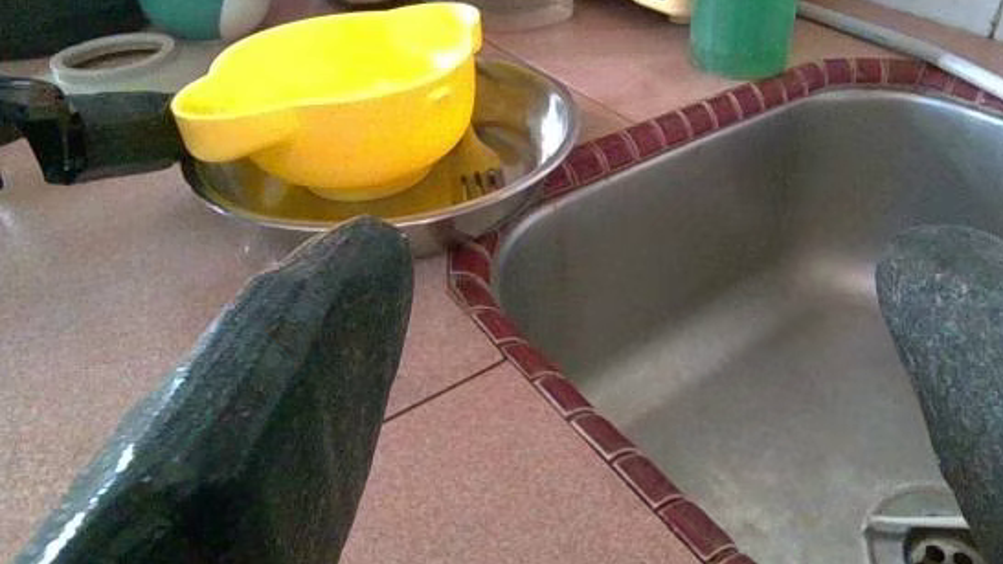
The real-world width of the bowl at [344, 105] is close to 4 inches.
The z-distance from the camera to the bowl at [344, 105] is 11 inches.
